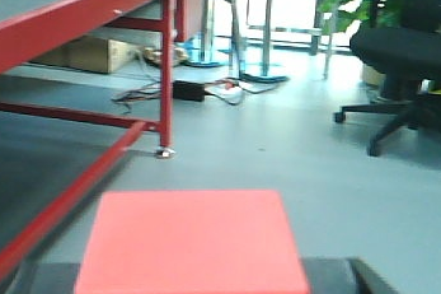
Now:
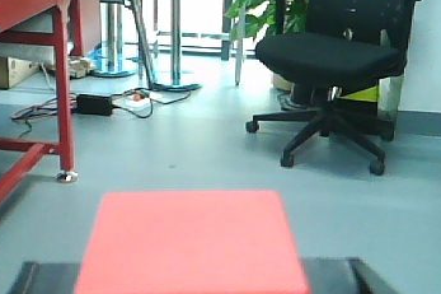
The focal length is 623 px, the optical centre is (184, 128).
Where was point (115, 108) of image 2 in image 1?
[206, 95]
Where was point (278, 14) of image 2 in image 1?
[373, 10]
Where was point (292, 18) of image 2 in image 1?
[386, 14]
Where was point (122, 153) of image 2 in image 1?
[214, 135]
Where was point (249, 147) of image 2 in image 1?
[336, 136]
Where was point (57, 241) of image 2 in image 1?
hidden
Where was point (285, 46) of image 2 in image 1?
[378, 39]
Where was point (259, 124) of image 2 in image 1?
[347, 114]
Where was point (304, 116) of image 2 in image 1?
[393, 109]
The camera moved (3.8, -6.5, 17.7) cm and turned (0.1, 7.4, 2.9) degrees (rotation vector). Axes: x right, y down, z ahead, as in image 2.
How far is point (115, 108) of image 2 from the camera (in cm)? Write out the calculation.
In image 1: (206, 95)
Lens distortion: small
Corrected for the turn = (206, 95) rotated by (-0.1, -7.4, -2.9) degrees = (124, 97)
Disparity in y = 97 - 108 = -11 px
Pixels from centre = 97 - 128 = -31 px
Depth = (focal length · move down - pixels from centre · move ahead) / disparity = (623 · (-6.5) - (-31) · 17.7) / (-11) = (-4049.5 - (-548.7)) / (-11) = -3500.8 / (-11) = 318.3 cm
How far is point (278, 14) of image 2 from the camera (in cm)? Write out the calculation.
In image 1: (373, 10)
Lens distortion: small
Corrected for the turn = (373, 10) rotated by (-0.1, -7.4, -2.9) degrees = (282, 7)
Disparity in y = 7 - 14 = -7 px, too small to triangulate
Estimated depth ≈ 273.1 cm
